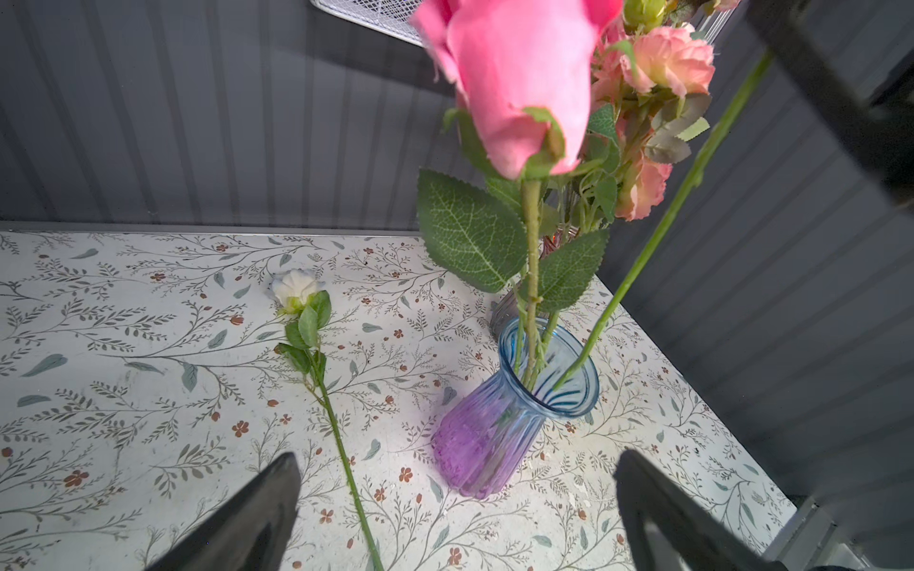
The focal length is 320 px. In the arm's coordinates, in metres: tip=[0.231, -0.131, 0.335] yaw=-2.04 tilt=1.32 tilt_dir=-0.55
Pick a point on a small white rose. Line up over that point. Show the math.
Small white rose: at (296, 289)
Going straight down, the gripper lands: below the picture
Offset right in the picture: about -0.151 m
Offset up in the picture: about 0.308 m
Picture right, in the arm's axes = (cos(yaw), sin(yaw)) = (cos(-2.04), sin(-2.04)) = (-0.452, -0.892)
Picture up, in the arm's axes = (-sin(yaw), cos(yaw)) = (0.892, -0.452)
Move = offset right * picture right + offset up * picture up = -0.151 * (-0.452, -0.892) + 0.308 * (0.892, -0.452) = (0.343, -0.005) m
New position = tip + move = (0.231, -0.131) + (0.343, -0.005) = (0.574, -0.136) m
Distance to move = sqrt(0.343^2 + (-0.005)^2) = 0.343 m
Already lined up (within 0.02 m)? 0.343 >= 0.02, so no
